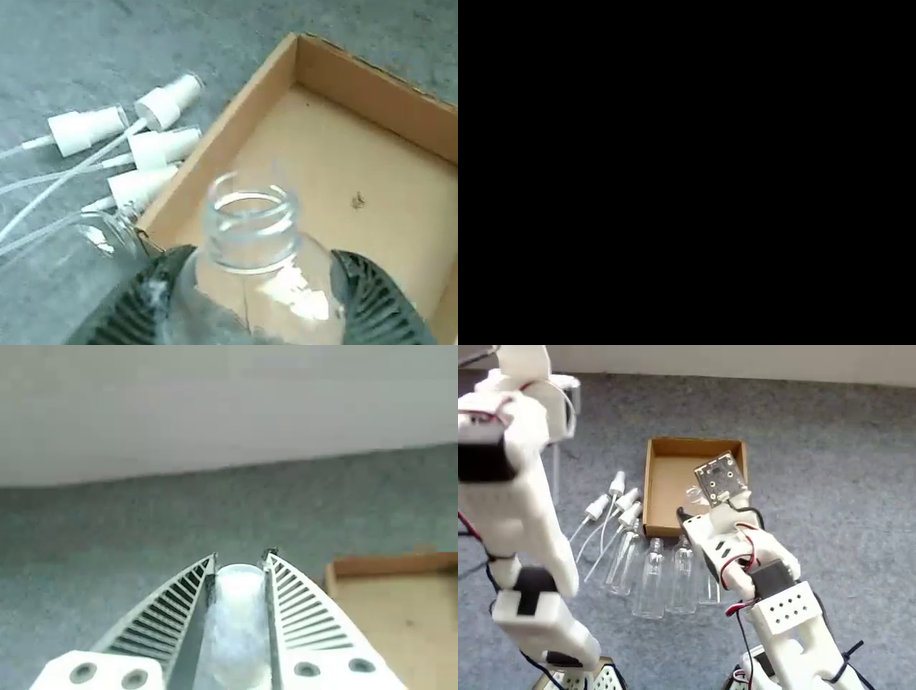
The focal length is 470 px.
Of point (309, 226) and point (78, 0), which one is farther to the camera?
point (78, 0)

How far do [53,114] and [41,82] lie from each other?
28 mm

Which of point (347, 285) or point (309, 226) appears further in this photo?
point (309, 226)

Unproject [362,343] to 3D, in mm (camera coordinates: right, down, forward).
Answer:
(25, 32, 88)

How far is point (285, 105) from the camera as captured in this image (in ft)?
1.012

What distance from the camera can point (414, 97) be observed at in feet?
0.881

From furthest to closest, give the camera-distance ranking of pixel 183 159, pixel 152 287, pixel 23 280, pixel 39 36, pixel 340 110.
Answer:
1. pixel 39 36
2. pixel 340 110
3. pixel 183 159
4. pixel 23 280
5. pixel 152 287

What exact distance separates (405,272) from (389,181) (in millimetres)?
57

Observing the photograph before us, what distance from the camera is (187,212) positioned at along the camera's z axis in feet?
0.863

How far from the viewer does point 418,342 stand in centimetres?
8.5

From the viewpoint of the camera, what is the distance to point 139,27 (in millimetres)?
340

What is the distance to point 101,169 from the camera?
0.941 feet

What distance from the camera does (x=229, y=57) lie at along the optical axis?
0.329 m

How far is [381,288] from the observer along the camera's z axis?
0.329 ft

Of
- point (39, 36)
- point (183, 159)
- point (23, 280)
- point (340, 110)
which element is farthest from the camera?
point (39, 36)

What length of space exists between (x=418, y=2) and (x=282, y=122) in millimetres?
163

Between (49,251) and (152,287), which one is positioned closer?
(152,287)

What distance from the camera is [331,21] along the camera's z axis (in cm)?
34.6

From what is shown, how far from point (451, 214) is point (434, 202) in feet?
0.039

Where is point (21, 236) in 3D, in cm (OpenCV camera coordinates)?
(-11.1, 3.4, 26.7)

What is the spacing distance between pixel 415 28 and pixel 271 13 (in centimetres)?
11.0

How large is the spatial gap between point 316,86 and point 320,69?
1.5cm

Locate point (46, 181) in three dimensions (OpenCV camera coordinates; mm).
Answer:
(-104, 5, 283)
